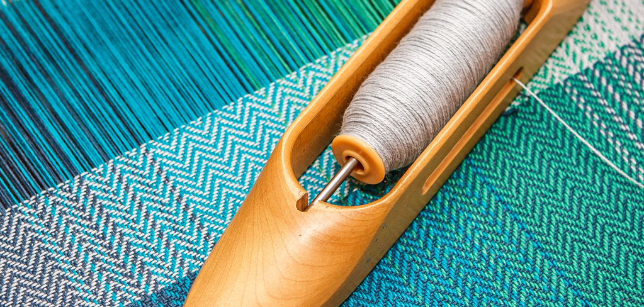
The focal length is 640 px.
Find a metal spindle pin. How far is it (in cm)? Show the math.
Pixel: (337, 180)
Edges: (309, 205), (357, 159)
Size in pixels = √((357 − 309)² + (205 − 159)²) = 66 px
True size ≈ 2.4 cm
Distance = focal length × true size ÷ size in pixels = 640 × 2.4 ÷ 66 = 23.3 cm
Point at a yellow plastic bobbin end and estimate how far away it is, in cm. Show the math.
Pixel: (362, 155)
Edges: (335, 138), (384, 178)
Size in pixels = √((384 − 335)² + (178 − 138)²) = 63 px
True size ≈ 2.3 cm
Distance = focal length × true size ÷ size in pixels = 640 × 2.3 ÷ 63 = 23.4 cm
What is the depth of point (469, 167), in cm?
26.5
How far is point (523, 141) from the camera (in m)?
0.27
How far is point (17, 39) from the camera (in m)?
0.28
